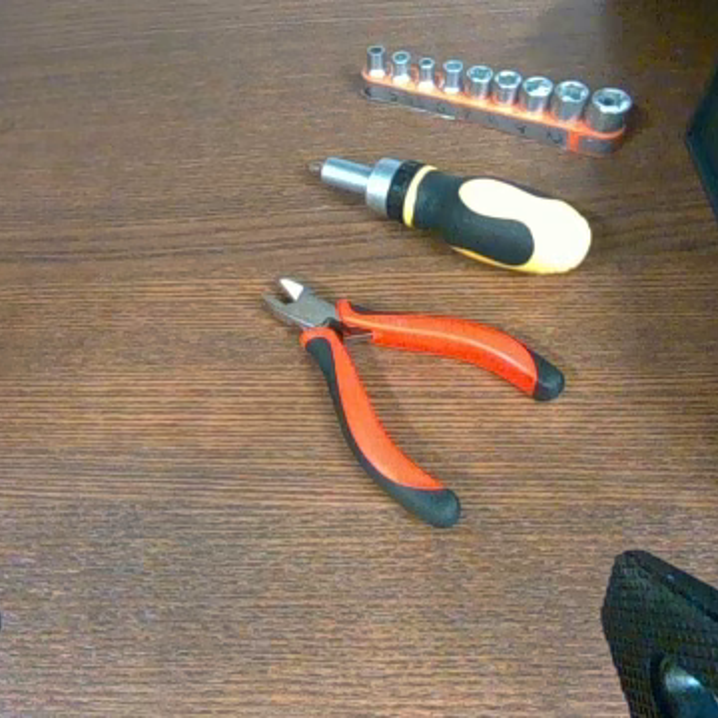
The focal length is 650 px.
Against the pliers @ column 455, row 338, is the screwdriver @ column 499, row 222 down or up in the picture? Answer: up
Seen in this image, does the gripper lie left or right of the pliers @ column 455, row 338? Answer: left
Is the screwdriver @ column 499, row 222 placed to the left of the hand? Write 1 for yes and 0 for no. Answer: 0
